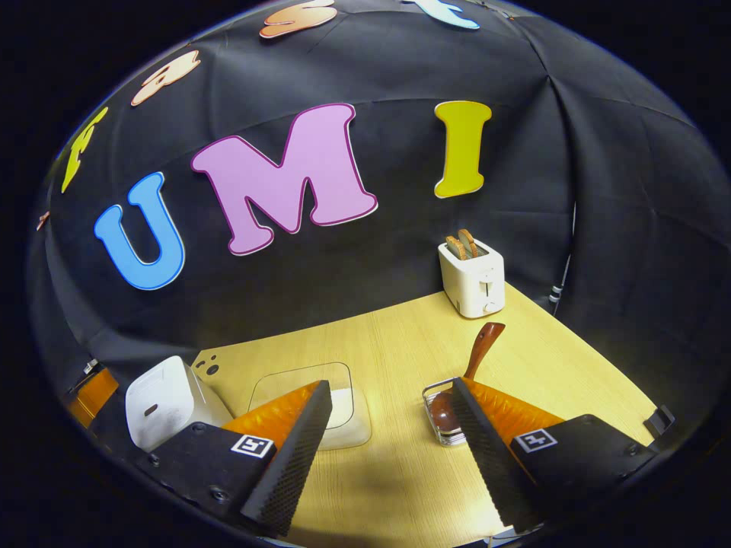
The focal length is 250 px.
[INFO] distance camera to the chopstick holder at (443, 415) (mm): 292
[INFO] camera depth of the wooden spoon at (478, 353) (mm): 291
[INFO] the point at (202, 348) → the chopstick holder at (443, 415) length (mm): 774
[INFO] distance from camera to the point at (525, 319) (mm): 504
